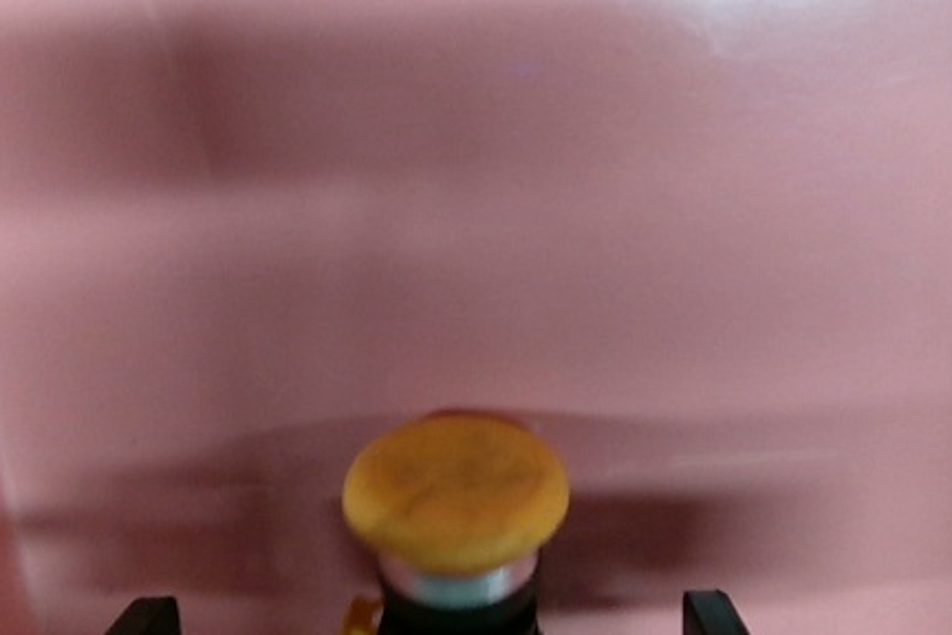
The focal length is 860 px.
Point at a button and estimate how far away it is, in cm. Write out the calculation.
Location: (455, 486)
Endpoints: (342, 496), (569, 496)
Span in the image = 569 − 342 = 227 px
Actual span ≈ 4.3 cm
Depth = focal length × actual span / span in the image = 860 × 4.3 / 227 = 16.3 cm
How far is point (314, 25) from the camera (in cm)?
15.3
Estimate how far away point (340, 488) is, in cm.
18.5
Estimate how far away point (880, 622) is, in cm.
18.7
